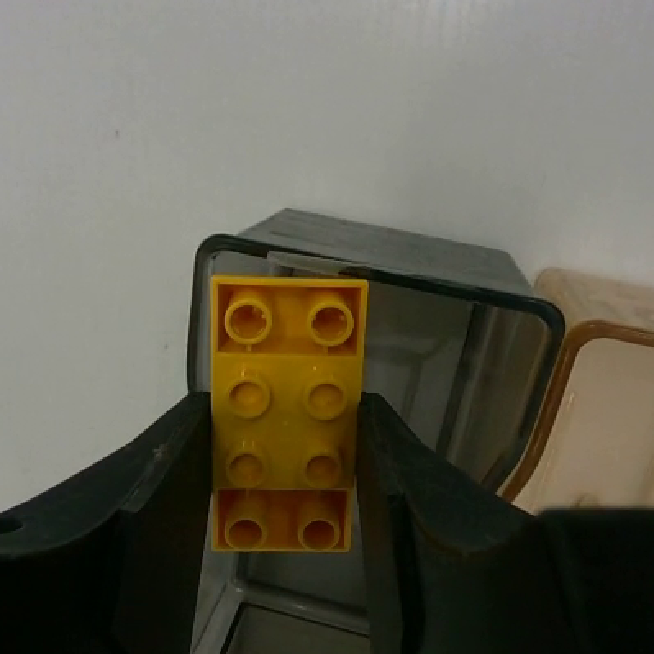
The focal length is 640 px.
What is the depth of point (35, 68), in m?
0.20
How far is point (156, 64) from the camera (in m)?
0.19
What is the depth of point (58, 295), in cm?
22.5
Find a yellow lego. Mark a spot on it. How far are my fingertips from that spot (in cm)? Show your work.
Where the fingertips would meet: at (284, 410), depth ≈ 14.9 cm
Yellow lego: at (284, 335), depth ≈ 13.5 cm
Ahead = object depth - fingertip depth = 13.5 - 14.9 = -1.4 cm
Right of the fingertips ≈ 0.1 cm
Down from the fingertips ≈ -1.7 cm
Total distance = √(ahead² + right² + down²) = √((-1.4)² + 0.1² + (-1.7)²) = 2.2 cm
